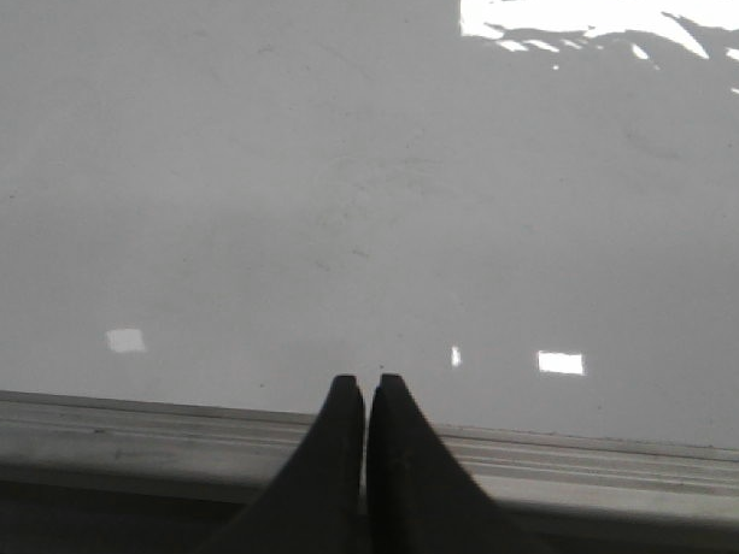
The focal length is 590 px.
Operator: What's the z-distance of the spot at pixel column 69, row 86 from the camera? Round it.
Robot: About 19 cm
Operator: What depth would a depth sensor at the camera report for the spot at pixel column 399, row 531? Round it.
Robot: About 7 cm
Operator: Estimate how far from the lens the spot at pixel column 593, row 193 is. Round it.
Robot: About 17 cm
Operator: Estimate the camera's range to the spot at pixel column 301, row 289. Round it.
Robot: About 18 cm
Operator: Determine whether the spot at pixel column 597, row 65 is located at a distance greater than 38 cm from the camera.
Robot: No
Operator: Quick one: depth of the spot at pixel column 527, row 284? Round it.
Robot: About 17 cm
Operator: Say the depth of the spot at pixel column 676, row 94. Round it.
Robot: About 17 cm
